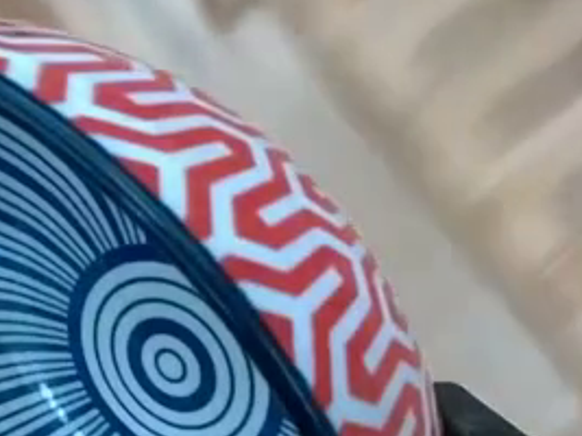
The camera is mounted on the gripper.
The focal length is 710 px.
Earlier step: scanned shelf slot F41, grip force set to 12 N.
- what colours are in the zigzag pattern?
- red and white
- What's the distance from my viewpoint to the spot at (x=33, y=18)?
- 467 millimeters
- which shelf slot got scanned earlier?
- F41
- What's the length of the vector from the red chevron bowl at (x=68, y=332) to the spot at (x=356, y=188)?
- 248 millimeters
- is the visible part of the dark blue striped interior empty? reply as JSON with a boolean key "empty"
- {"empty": true}
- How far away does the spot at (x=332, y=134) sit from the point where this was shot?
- 387 millimeters
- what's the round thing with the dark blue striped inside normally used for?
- holding or serving food
